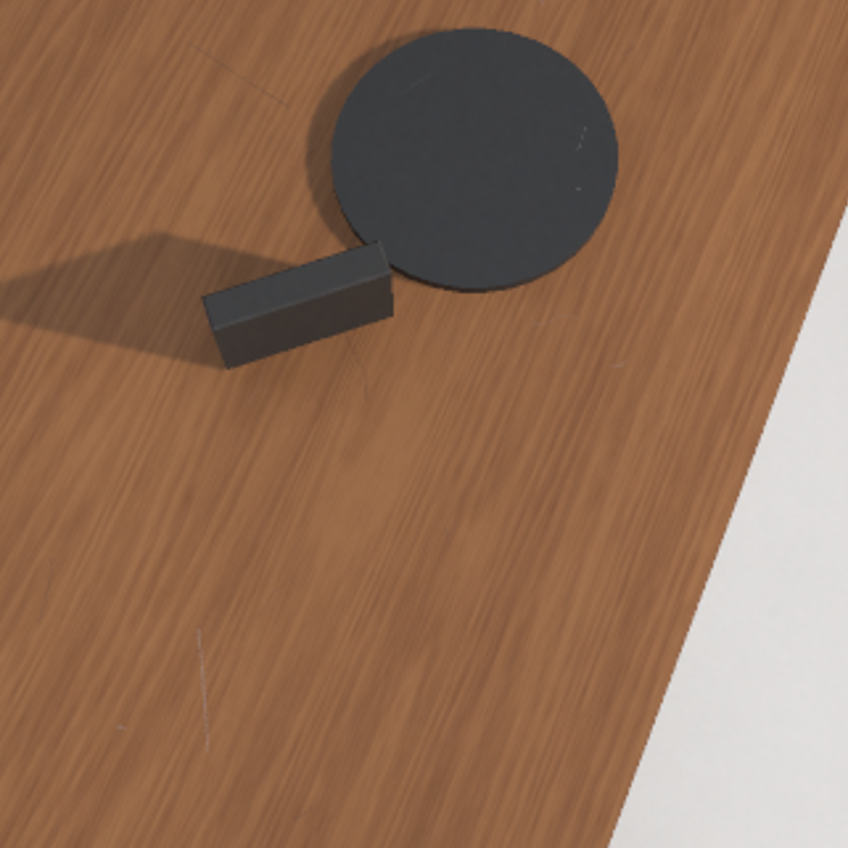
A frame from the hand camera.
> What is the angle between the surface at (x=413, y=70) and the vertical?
about 90°
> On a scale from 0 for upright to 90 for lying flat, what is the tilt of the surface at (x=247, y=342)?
about 0°
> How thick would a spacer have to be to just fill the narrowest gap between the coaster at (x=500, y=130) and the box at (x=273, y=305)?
about 0.6 centimeters
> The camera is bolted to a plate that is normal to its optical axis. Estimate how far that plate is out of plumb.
about 73°
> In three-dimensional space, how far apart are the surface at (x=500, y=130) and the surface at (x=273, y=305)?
about 9.7 centimeters
